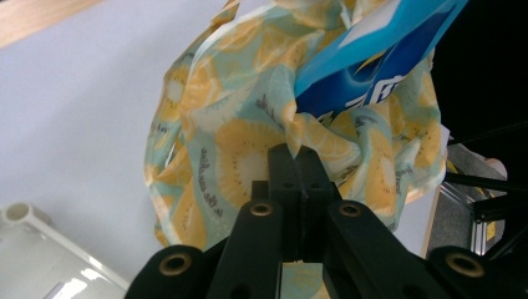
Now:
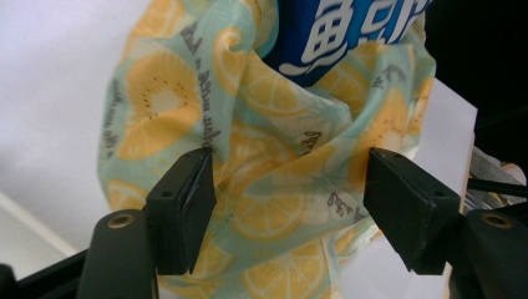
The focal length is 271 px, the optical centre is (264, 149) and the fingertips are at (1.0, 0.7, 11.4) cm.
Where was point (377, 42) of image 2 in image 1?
[348, 146]
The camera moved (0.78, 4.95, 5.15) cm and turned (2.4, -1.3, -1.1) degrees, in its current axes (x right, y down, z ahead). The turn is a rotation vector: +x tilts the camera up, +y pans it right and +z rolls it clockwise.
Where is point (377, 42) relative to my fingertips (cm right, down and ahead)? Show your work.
Same point in image 1: (348, 146)
Lens distortion: small
Without the rotation = (348, 146) rotated by (-2.4, 1.3, 1.1) degrees = (355, 159)
Parallax in y = 159 - 42 = 117 px
Pixels from centre = 159 - 149 = 10 px
Depth = (focal length × move down - pixels from centre × move ahead) / parallax = (271 × 4.95 - 10 × 5.15) / 117 = (1341.45 - 51.5) / 117 = 1289.95 / 117 = 11.0 cm
Right of the camera = (x - centre x) × depth / focal length = (377 - 264) × 11.0 / 271 = 4.6 cm
Down from the camera = (y - centre y) × depth / focal length = (42 - 149) × 11.0 / 271 = -4.3 cm
Offset = (right, down, depth) - fingertips = (4.6, -4.3, 11.0) - (1.0, 0.7, 11.4) = (3.6, -5.0, -0.4) cm
Between the fingers? no
